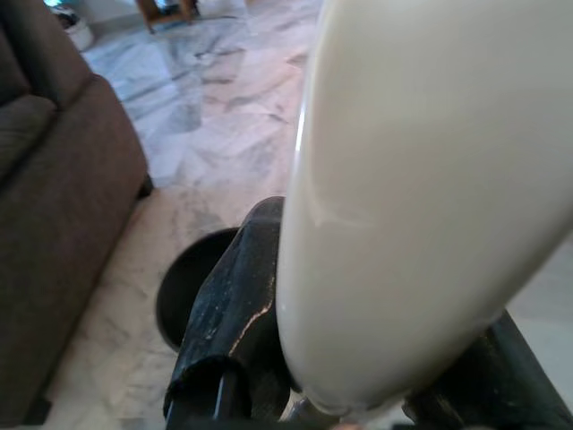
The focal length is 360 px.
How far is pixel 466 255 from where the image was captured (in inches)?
2.17

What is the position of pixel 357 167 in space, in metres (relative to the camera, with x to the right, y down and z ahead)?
(0.011, -0.007, 0.056)

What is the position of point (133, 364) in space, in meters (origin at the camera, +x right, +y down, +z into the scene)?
(-0.380, 0.378, 0.906)

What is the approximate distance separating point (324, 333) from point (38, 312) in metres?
0.976

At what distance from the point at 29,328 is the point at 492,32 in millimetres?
1008

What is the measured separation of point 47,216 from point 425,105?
0.990 meters

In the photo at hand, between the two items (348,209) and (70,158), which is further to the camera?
(70,158)

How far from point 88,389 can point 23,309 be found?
0.255 metres

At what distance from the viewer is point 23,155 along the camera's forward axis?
82.2 cm

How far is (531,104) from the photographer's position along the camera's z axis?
49 mm

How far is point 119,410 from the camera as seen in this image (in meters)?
0.840

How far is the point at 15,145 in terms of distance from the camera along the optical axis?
809 millimetres

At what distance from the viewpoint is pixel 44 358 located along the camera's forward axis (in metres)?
0.844

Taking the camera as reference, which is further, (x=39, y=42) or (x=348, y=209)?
(x=39, y=42)

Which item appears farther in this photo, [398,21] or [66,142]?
[66,142]

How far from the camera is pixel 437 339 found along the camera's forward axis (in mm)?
61

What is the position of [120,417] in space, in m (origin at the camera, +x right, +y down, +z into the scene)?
(-0.379, 0.467, 0.830)

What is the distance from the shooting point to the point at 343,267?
59 millimetres

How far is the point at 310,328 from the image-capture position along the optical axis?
0.066 m
